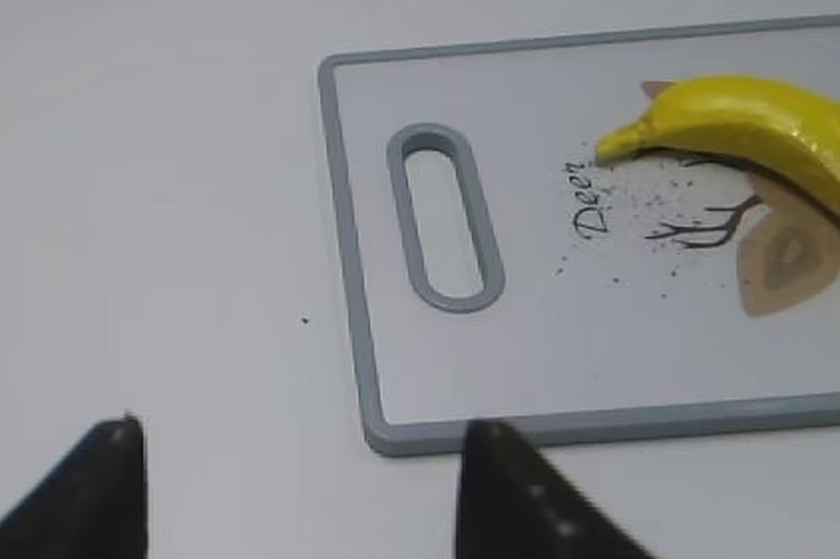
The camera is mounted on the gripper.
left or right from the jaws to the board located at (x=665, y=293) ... right
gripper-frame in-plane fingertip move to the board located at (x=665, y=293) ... right 15.0 centimeters; down 8.8 centimeters
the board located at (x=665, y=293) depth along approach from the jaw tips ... 26.2 centimeters
